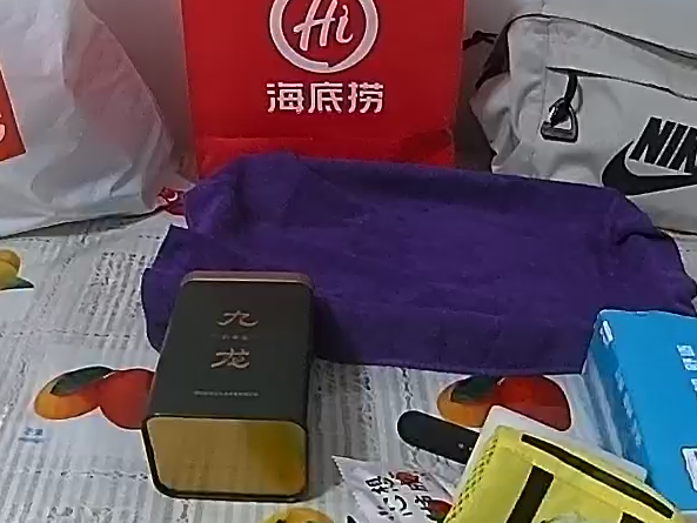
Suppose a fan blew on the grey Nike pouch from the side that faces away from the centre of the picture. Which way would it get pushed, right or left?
left

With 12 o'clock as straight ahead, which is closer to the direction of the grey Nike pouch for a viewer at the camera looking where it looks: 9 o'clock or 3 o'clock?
3 o'clock

